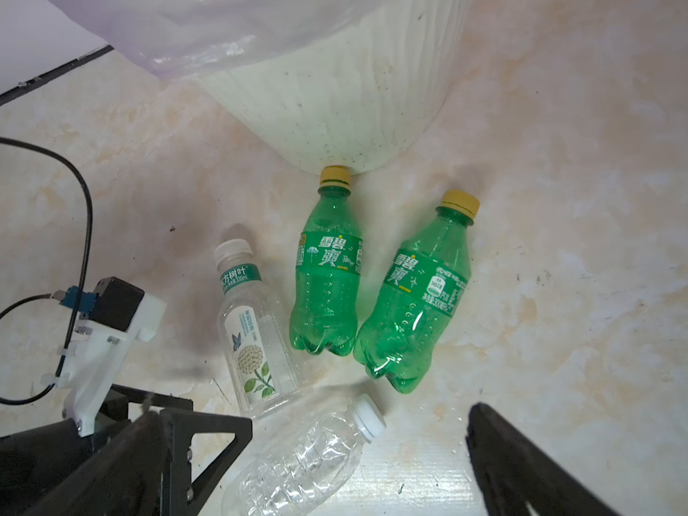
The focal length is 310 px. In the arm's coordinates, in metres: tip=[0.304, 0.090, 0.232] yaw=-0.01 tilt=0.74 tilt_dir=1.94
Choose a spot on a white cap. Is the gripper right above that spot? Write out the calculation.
White cap: at (370, 422)
Going straight down, the gripper lands at: (379, 357)
Error right in the picture ≈ -0.012 m
Error up in the picture ≈ -0.052 m
Picture right, in the arm's axes = (cos(yaw), sin(yaw)) = (cos(-0.01), sin(-0.01)) = (1.000, -0.010)
Picture up, in the arm's axes = (-sin(yaw), cos(yaw)) = (0.010, 1.000)
Move = error right * picture right + error up * picture up = -0.012 * (1.000, -0.010) + (-0.052) * (0.010, 1.000) = (-0.013, -0.052) m
New position = tip + move = (0.304, 0.090) + (-0.013, -0.052) = (0.291, 0.038) m
Length of the move = sqrt((-0.013)^2 + (-0.052)^2) = 0.054 m
Lined up (within 0.02 m)? 0.054 >= 0.02, so no
